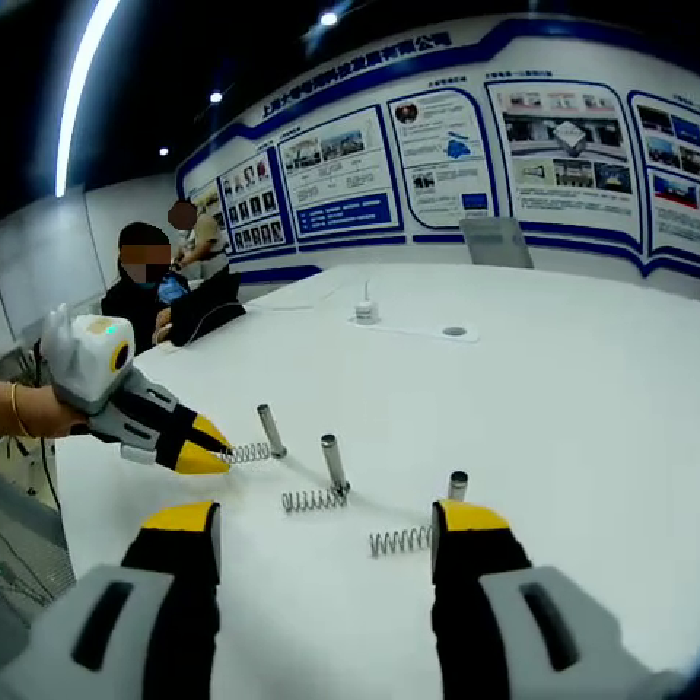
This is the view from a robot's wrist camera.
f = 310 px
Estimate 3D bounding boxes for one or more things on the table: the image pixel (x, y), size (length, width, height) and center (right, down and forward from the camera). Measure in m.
metal cylindrical pin: [328, 442]; [0.013, 0.006, 0.056]; [-0.009, 0.092, 0.224] m

